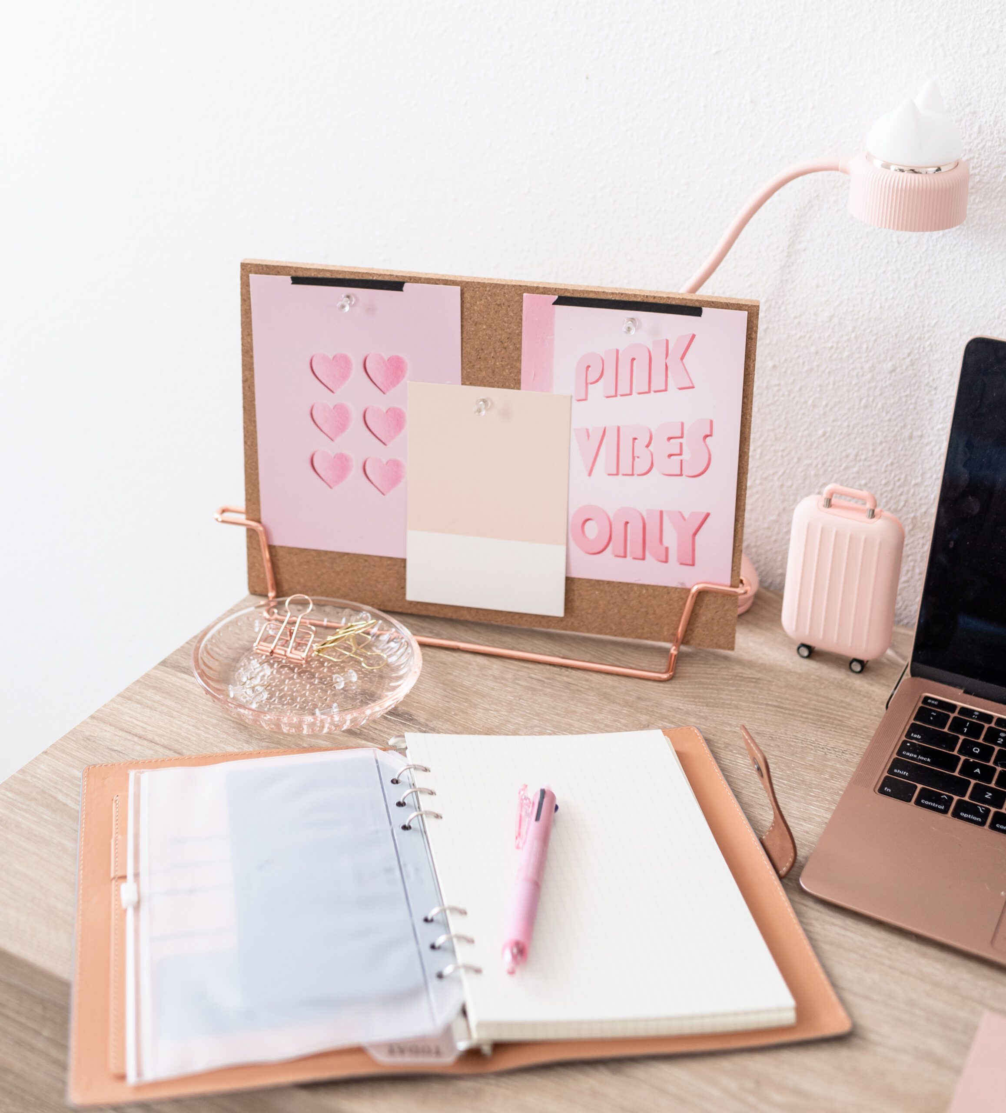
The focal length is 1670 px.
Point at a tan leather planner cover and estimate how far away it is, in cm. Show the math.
Location: (356, 1061)
Endpoints: (78, 972), (807, 944)
Size in the image = sqrt((807 - 78)^2 + (972 - 944)^2) = 730 px
Actual size ≈ 34.7 cm
Depth = focal length * actual size / size in the image = 1670 * 34.7 / 730 = 79.4 cm
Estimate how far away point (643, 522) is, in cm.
101.3
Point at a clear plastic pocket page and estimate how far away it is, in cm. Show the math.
Location: (277, 913)
Endpoints: (127, 1056), (404, 786)
Size in the image = sqrt((404 - 127)^2 + (1056 - 786)^2) = 387 px
Actual size ≈ 18.7 cm
Depth = focal length * actual size / size in the image = 1670 * 18.7 / 387 = 80.7 cm
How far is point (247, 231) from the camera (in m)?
1.21
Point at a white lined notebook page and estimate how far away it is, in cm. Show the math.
Location: (596, 894)
Endpoints: (406, 737), (760, 1028)
Size in the image = sqrt((760 - 406)^2 + (1028 - 737)^2) = 458 px
Actual size ≈ 22.7 cm
Depth = focal length * actual size / size in the image = 1670 * 22.7 / 458 = 82.8 cm
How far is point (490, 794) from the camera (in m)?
0.89
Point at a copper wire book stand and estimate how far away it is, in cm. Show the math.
Location: (512, 654)
Endpoints: (214, 515), (677, 658)
Size in the image = sqrt((677 - 214)^2 + (658 - 515)^2) = 485 px
Actual size ≈ 30.0 cm
Depth = focal length * actual size / size in the image = 1670 * 30.0 / 485 = 103.3 cm
